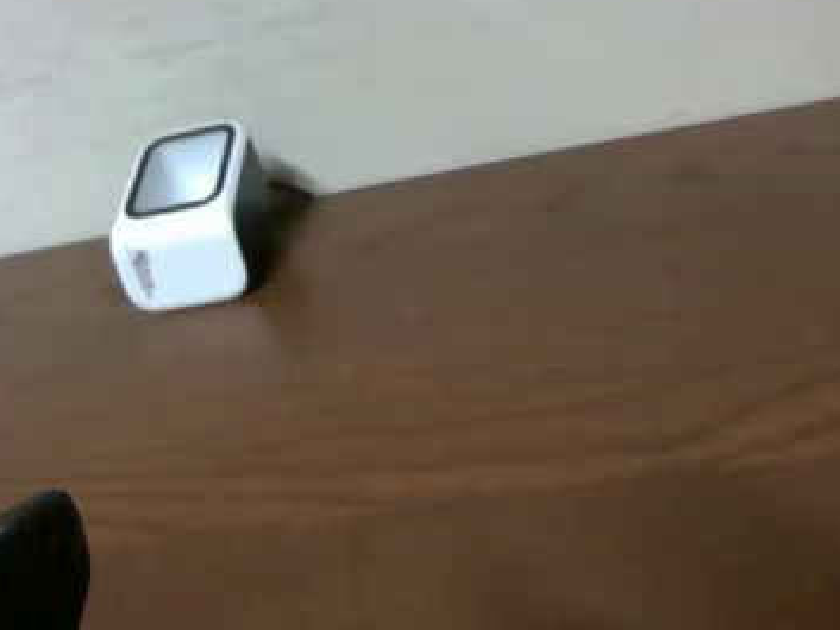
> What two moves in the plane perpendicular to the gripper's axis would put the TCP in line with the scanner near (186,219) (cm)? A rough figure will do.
Left by 18 cm / down by 10 cm.
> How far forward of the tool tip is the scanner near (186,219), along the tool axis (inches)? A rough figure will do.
About 15 in.
